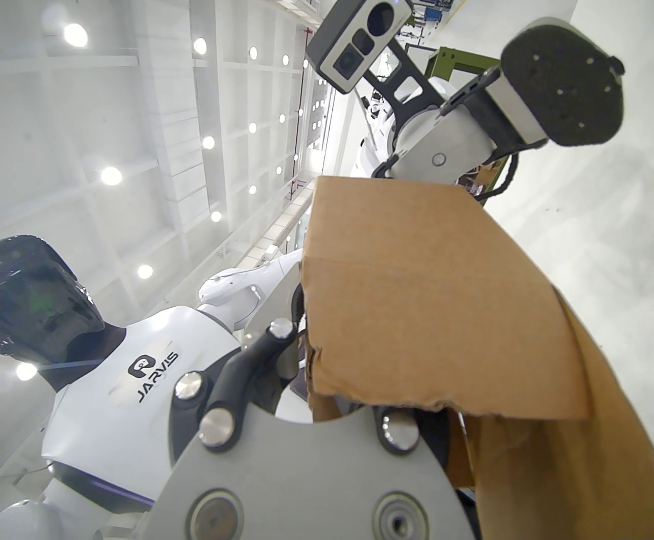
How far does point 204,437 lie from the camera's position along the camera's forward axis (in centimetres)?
5.1

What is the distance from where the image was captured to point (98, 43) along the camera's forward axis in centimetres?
270.2

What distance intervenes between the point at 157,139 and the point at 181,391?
4980 mm

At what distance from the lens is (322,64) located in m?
0.15

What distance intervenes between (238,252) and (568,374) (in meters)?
6.41

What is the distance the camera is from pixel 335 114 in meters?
6.47

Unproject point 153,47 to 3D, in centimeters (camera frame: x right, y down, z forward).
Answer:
(-239.9, -298.3, 322.9)

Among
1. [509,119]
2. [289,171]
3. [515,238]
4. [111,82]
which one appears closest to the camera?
[509,119]

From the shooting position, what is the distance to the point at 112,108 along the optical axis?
3144 mm

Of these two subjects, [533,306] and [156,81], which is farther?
[156,81]

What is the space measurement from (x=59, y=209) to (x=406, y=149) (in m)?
4.28

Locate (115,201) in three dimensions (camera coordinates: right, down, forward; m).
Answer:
(-3.146, -0.822, 3.569)

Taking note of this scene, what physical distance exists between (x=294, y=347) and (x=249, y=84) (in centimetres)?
632.7

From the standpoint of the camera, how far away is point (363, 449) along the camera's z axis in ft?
0.16

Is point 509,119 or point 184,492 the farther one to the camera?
point 509,119

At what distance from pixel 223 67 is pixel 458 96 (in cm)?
563.1

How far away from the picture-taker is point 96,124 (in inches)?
119.44

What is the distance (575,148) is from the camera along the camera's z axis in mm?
301

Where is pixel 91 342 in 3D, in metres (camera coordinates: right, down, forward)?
(-0.378, 0.146, 0.373)

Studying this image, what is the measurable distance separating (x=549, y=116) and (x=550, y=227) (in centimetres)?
32.3

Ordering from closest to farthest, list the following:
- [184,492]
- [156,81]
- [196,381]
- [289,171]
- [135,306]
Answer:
[184,492] < [196,381] < [156,81] < [135,306] < [289,171]

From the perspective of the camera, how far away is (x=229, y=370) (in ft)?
0.23

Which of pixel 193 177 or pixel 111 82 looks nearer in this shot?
pixel 111 82
